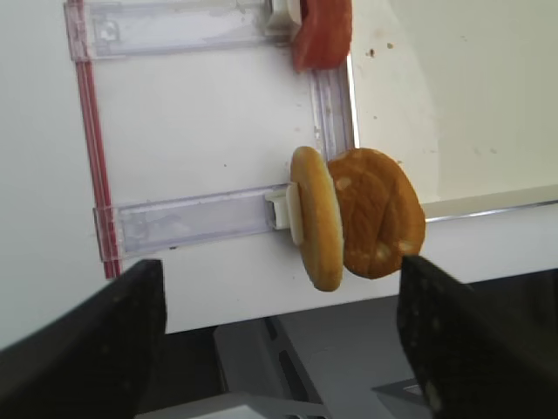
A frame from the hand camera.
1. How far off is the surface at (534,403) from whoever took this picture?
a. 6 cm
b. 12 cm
a. 6 cm
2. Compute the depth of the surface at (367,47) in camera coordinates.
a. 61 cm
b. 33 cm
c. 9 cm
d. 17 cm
b. 33 cm
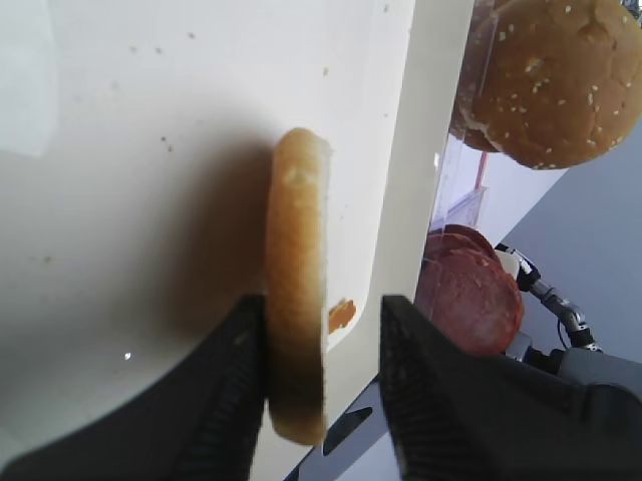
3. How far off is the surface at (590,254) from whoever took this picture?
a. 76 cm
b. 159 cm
b. 159 cm
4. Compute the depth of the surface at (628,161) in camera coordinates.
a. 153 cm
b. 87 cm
a. 153 cm
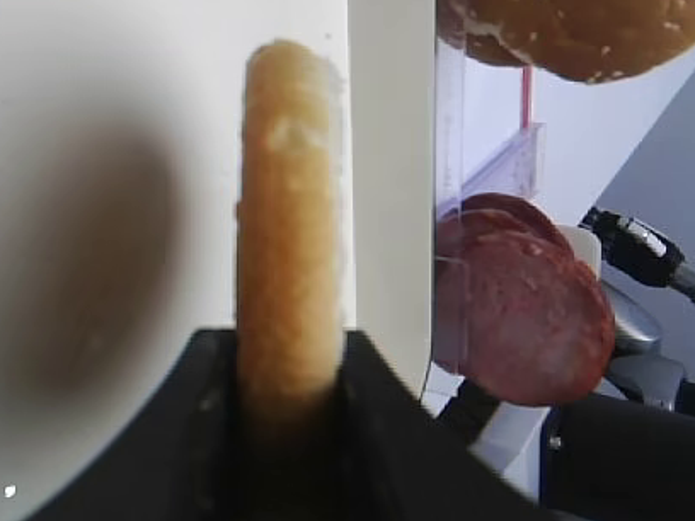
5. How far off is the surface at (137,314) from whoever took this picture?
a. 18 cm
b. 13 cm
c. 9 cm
a. 18 cm
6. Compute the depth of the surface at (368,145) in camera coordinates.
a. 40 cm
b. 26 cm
b. 26 cm
